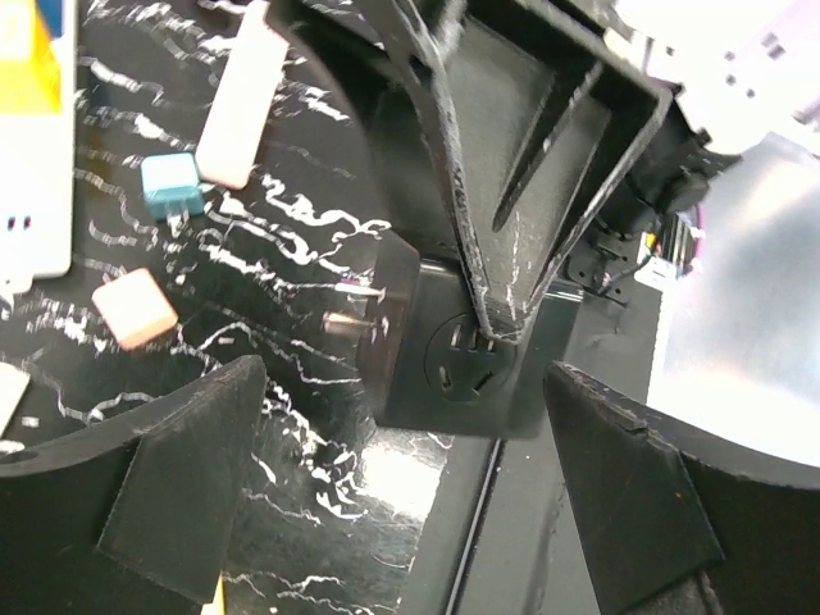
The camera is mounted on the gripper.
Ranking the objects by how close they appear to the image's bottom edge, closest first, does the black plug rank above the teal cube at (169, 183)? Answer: yes
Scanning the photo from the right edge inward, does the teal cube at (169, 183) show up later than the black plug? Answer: yes
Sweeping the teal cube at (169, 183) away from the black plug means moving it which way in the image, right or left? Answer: left
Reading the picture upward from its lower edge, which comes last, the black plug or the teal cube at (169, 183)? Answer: the teal cube
